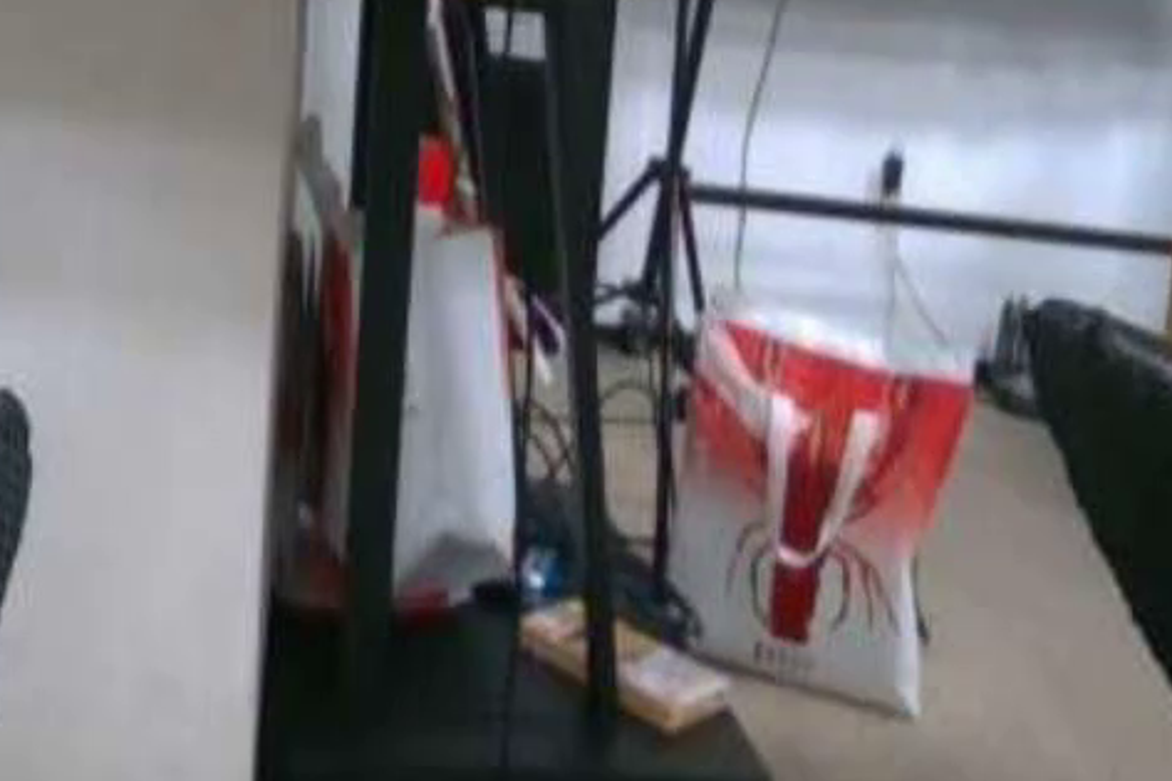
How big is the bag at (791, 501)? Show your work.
True span ≈ 26.2 cm
Opposite edges: (681, 483), (927, 525)
Apparent span = √((927 - 681)² + (525 - 483)²) = 250 px
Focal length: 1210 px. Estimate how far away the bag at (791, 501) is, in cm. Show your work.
Distance from the camera = focal length × true span / apparent span = 1210 × 26.2 / 250 = 126.8 cm
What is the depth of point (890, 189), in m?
2.966
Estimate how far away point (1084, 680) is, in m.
1.463
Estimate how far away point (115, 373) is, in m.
0.822
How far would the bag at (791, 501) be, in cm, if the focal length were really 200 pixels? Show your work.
Distance from the camera = focal length × true span / apparent span = 200 × 26.2 / 250 = 21.0 cm
